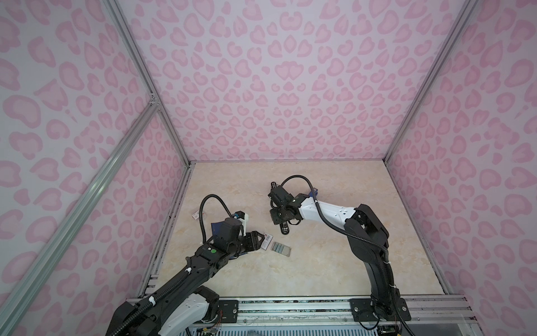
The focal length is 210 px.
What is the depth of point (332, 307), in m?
0.765
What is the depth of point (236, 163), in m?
1.227
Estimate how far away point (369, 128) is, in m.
1.110
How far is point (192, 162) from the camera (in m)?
1.245
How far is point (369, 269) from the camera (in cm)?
60.3
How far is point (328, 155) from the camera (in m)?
1.248
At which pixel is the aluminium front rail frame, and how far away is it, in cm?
(284, 312), 75.8 cm
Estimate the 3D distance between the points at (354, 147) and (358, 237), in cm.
83.1
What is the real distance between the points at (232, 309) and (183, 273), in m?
0.334
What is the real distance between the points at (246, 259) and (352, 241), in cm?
48.9
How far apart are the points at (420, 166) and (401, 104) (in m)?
0.313
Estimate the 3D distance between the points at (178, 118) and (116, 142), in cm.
36.2
